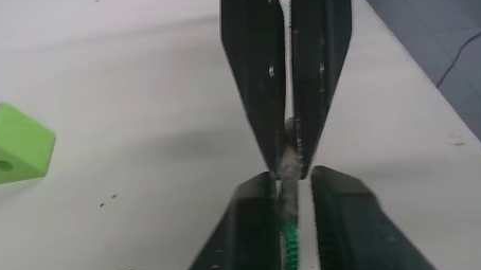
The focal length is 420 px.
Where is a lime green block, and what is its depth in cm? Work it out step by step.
Pixel: (15, 144)
Edges: (16, 108), (16, 181)
Apparent size = 181 - 108 = 73 px
Actual size ~ 3.6 cm
Distance from the camera = focal length * actual size / apparent size = 420 * 3.6 / 73 = 20.7 cm
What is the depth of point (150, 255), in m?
0.165
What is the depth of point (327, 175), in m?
0.089
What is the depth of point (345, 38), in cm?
10.9
